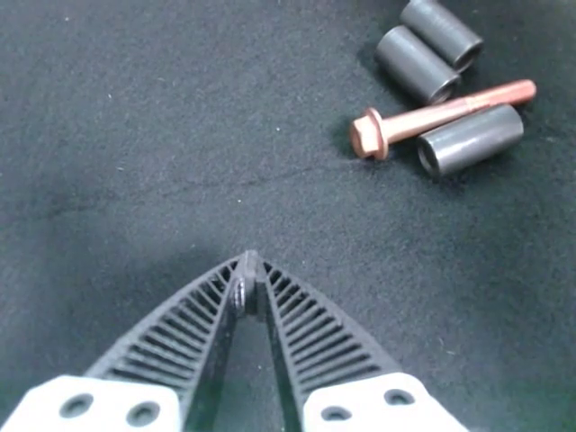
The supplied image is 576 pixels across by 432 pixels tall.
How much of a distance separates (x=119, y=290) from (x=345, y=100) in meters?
0.119

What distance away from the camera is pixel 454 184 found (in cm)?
15.5

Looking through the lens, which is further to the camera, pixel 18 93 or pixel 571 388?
pixel 18 93

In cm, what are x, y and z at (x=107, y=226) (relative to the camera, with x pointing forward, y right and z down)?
(16.7, -7.0, 0.6)

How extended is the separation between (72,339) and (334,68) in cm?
15.1

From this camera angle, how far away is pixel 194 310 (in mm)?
100

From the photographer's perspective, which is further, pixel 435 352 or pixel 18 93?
pixel 18 93

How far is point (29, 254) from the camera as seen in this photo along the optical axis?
0.550 feet

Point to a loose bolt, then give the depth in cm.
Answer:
(441, 113), 15.4 cm

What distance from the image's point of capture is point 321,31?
0.186 metres

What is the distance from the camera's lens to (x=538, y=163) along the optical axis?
0.505 feet

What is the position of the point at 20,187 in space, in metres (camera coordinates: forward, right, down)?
(0.179, -0.113, -0.010)

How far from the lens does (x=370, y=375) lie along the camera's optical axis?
0.269 feet

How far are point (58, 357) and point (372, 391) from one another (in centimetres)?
12.7

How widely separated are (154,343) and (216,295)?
0.022 meters

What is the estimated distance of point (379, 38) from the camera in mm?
180

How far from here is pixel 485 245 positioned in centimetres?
14.6
